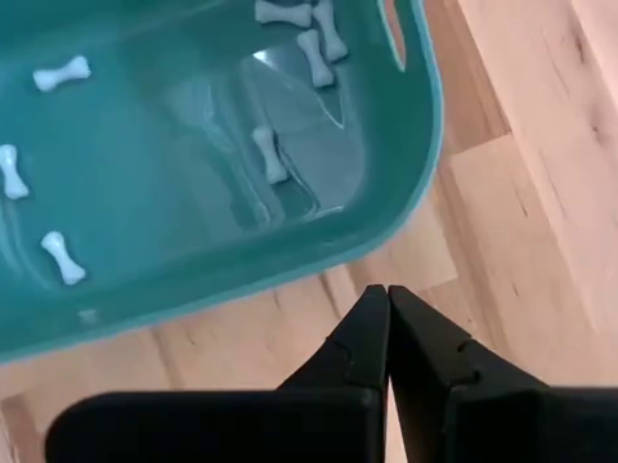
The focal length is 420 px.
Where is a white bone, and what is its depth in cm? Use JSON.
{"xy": [50, 77], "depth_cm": 19.2}
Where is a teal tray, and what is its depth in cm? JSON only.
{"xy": [191, 236], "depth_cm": 18.6}
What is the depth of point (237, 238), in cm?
18.4
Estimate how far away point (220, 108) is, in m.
0.187
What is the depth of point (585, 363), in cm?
17.7
